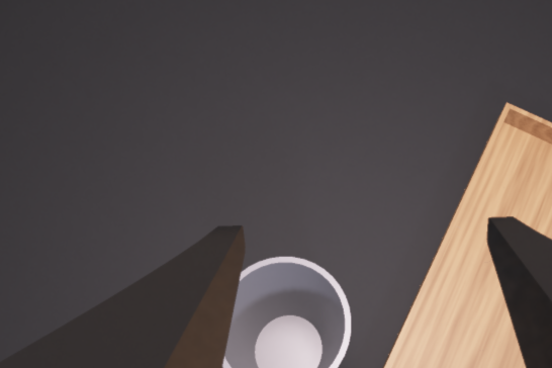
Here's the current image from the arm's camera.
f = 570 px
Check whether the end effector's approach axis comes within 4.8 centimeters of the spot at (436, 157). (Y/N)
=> N
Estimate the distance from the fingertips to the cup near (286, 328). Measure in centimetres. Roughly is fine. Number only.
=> 25
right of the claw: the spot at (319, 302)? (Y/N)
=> N
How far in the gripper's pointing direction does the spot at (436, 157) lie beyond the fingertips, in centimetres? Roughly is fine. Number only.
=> 28
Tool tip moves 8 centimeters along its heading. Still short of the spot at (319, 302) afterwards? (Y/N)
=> Y
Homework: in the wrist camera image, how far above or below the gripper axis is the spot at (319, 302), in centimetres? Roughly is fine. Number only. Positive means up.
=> -14
